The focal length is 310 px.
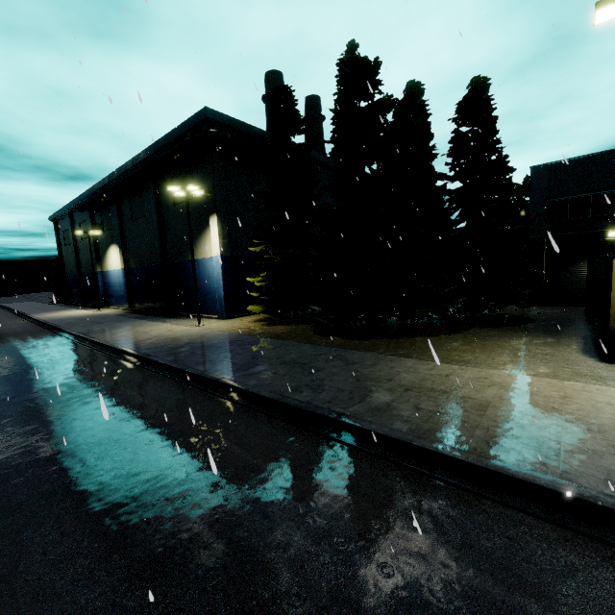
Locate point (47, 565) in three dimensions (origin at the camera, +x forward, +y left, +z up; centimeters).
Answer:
(412, 348, -345)

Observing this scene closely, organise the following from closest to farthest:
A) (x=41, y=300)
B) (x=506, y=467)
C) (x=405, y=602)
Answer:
(x=405, y=602), (x=506, y=467), (x=41, y=300)

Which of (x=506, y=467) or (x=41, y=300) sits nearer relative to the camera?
(x=506, y=467)

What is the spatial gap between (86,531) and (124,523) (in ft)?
1.67

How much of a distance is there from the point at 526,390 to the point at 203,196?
25567 mm

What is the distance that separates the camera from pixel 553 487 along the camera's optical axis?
15.0ft

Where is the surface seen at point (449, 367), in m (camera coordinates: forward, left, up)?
(10.18, -4.69, -1.99)

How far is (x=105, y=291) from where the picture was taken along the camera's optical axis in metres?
44.3

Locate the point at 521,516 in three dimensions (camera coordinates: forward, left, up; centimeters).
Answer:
(446, -310, -303)

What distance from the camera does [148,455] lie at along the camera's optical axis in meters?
6.58

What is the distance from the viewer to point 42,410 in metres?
9.24

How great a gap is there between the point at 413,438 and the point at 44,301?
92.1 meters

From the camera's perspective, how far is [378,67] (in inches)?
669

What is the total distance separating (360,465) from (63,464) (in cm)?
612

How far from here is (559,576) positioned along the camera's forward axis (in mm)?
3596

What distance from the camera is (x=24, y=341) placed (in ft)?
69.2

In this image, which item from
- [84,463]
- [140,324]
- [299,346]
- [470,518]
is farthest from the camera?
[140,324]

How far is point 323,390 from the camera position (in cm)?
885

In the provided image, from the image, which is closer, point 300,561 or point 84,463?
point 300,561

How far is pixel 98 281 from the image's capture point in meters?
44.1

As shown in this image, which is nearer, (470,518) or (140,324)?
(470,518)

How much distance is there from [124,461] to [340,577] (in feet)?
16.3

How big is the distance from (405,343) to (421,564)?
10979 mm
